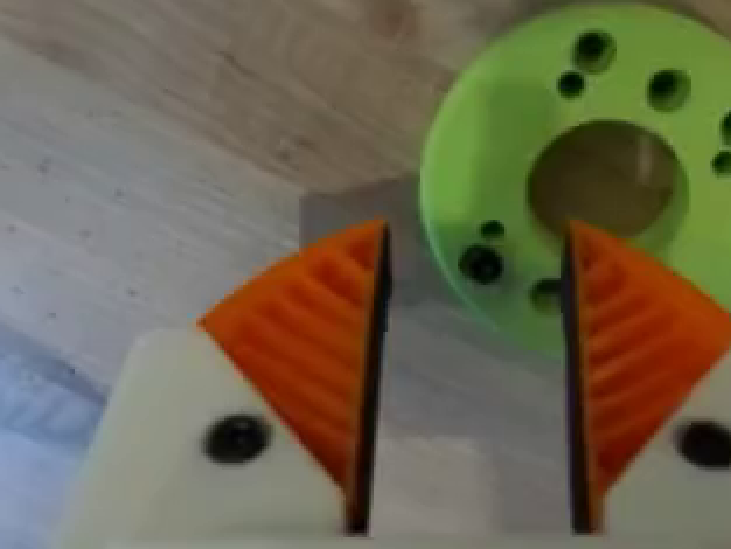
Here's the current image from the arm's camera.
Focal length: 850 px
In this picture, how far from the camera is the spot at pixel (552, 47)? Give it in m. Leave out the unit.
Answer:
0.184
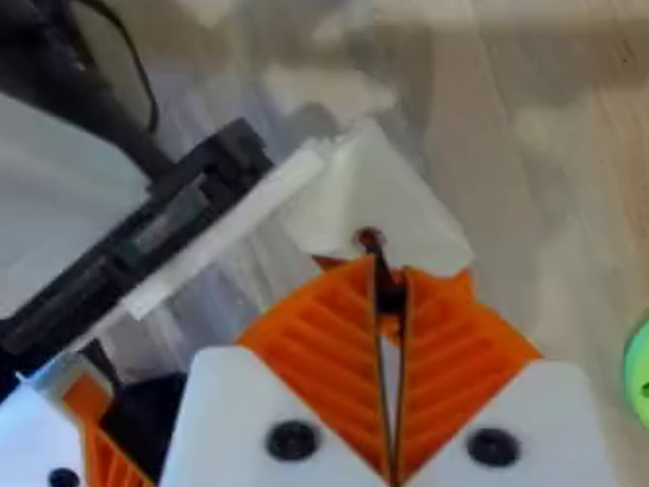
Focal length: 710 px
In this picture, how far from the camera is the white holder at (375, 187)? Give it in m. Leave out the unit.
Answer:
0.209
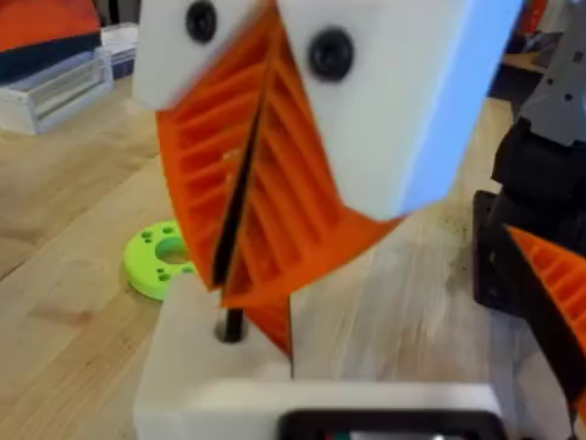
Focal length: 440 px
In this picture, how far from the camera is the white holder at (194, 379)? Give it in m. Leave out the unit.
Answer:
0.115
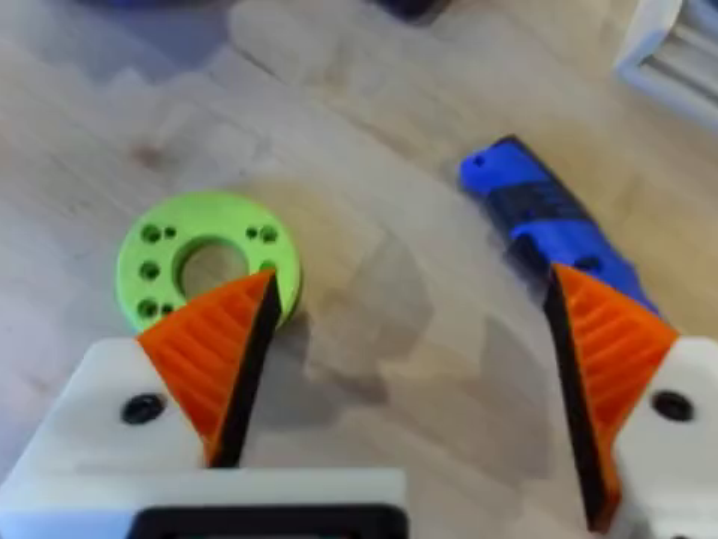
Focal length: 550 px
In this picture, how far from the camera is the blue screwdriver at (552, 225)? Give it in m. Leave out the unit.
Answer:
0.297
